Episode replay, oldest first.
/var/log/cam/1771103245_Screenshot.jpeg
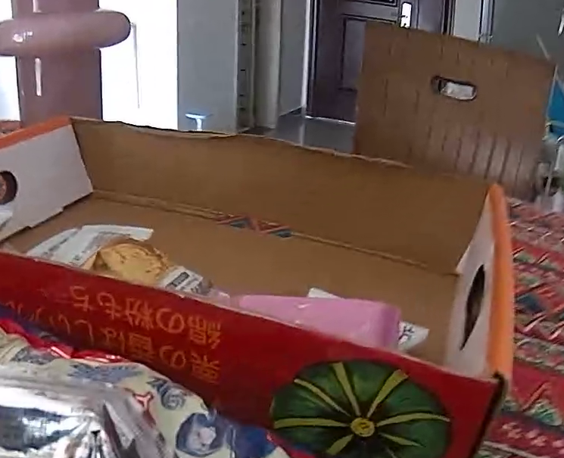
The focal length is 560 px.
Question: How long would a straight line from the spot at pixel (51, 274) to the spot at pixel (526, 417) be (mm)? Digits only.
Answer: 222

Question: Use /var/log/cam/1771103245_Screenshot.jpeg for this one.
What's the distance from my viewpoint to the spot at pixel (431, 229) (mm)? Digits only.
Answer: 368

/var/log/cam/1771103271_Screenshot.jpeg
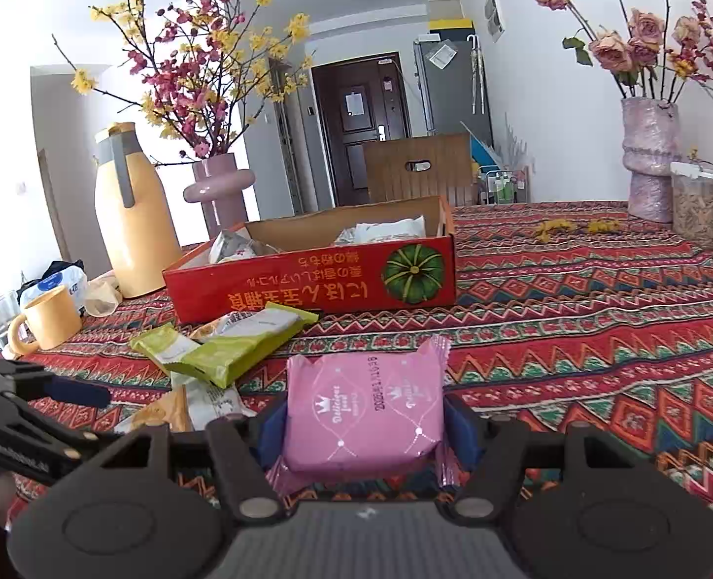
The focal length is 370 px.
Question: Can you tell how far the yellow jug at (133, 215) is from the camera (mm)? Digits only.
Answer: 524

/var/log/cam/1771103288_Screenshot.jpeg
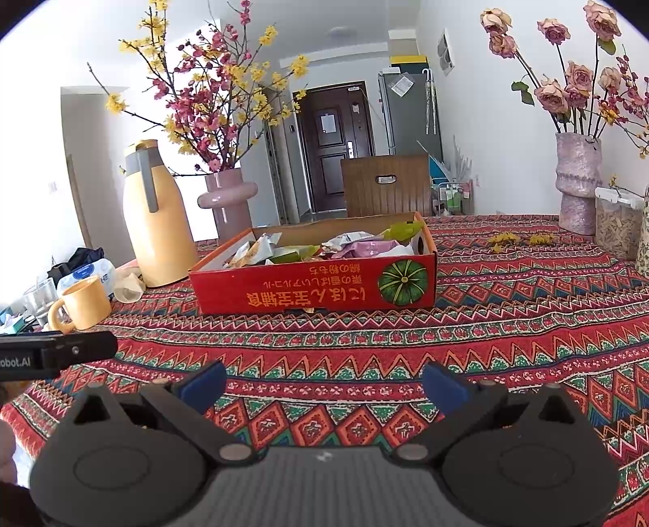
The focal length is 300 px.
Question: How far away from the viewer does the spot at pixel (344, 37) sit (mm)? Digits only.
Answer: 2967

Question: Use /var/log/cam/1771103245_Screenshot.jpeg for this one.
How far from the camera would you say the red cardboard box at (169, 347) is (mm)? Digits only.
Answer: 181

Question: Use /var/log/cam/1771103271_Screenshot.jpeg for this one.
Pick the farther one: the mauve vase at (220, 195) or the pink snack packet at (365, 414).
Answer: mauve vase

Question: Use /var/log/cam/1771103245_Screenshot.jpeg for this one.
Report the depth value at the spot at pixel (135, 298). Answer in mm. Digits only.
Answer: 177

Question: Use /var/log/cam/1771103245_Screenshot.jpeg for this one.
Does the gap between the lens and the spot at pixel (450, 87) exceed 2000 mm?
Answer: nope

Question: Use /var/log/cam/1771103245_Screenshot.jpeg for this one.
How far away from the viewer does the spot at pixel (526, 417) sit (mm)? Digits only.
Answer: 245

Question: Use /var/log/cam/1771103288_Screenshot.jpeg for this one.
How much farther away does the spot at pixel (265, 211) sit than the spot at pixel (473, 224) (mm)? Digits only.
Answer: 2610

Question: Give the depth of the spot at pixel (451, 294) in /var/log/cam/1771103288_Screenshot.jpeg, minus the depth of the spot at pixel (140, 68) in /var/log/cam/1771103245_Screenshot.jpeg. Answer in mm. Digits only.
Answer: -2463

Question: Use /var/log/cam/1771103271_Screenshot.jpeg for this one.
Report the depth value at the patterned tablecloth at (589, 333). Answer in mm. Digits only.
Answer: 254

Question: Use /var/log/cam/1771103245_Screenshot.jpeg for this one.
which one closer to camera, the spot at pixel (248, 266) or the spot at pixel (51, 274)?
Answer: spot at pixel (51, 274)

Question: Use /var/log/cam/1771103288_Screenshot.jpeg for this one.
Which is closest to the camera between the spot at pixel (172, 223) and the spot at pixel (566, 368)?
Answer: spot at pixel (566, 368)

